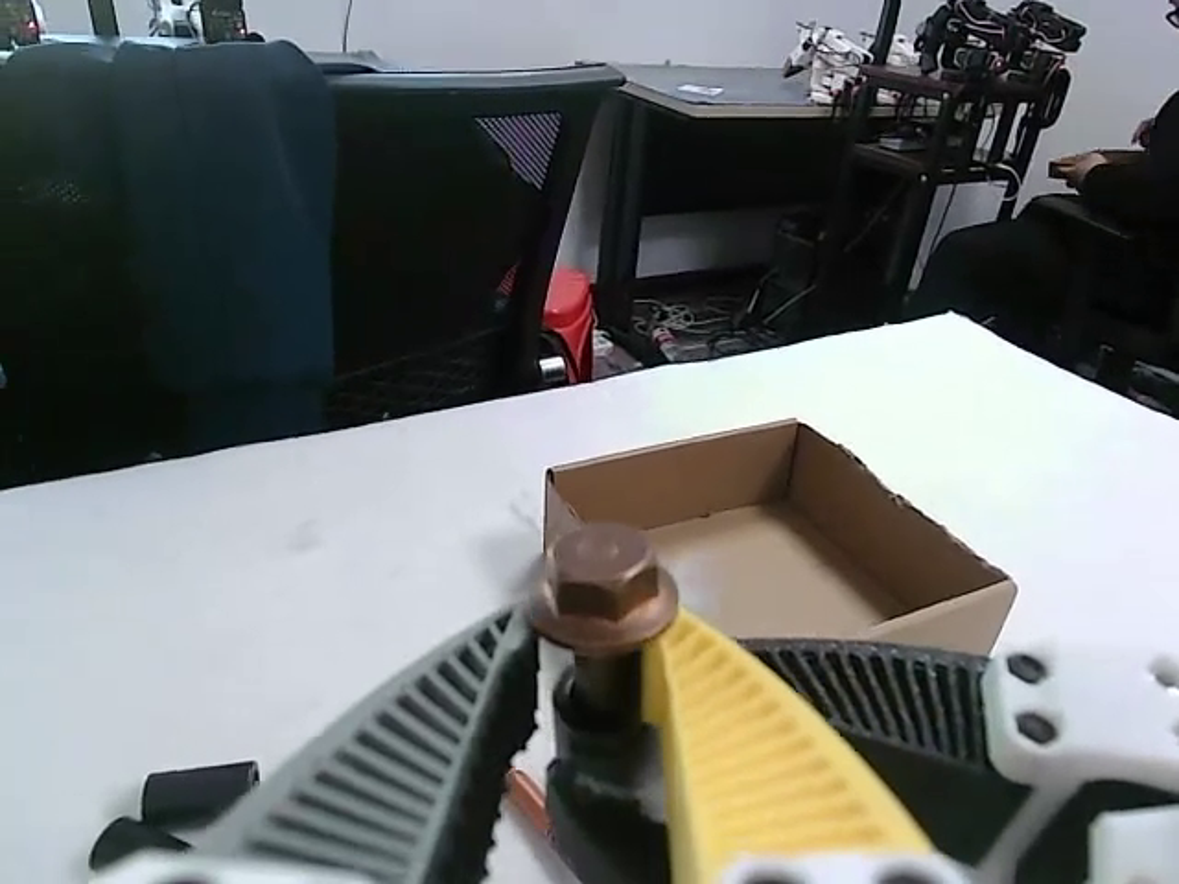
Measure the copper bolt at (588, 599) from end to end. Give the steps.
Physical size ≈ 1.9 cm
Endpoints: (538, 632), (654, 558)
Size in the image = √((654 - 538)² + (632 - 558)²) = 138 px
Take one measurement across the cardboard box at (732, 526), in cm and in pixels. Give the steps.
Physical size ≈ 18.6 cm
Endpoints: (547, 515), (958, 541)
Size in the image = √((958 - 547)² + (541 - 515)²) = 412 px
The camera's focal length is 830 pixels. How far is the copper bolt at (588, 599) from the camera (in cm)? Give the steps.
Distance from the camera = focal length · physical size / size in the image = 830 · 1.9 / 138 = 11.4 cm
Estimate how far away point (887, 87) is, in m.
1.954
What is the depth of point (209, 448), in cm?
51.1
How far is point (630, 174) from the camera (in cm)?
228.6
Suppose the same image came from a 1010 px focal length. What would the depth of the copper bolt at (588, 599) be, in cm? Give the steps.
Distance from the camera = focal length · physical size / size in the image = 1010 · 1.9 / 138 = 13.9 cm
